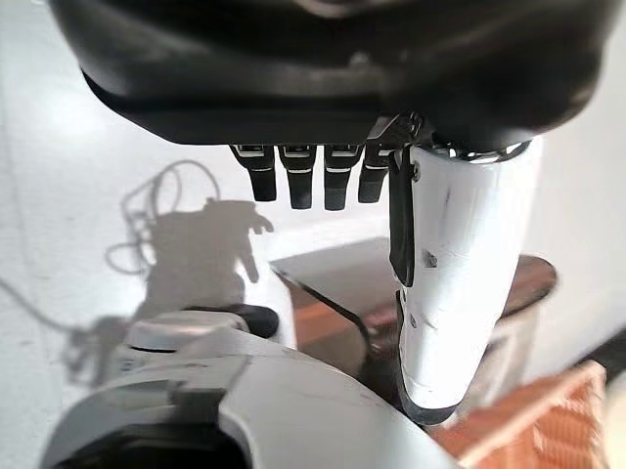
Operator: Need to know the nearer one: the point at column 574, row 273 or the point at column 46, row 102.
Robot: the point at column 46, row 102
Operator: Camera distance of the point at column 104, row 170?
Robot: 51 cm
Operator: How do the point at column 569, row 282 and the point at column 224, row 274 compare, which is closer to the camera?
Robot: the point at column 224, row 274
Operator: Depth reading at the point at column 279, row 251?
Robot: 59 cm
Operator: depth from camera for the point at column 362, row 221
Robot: 65 cm
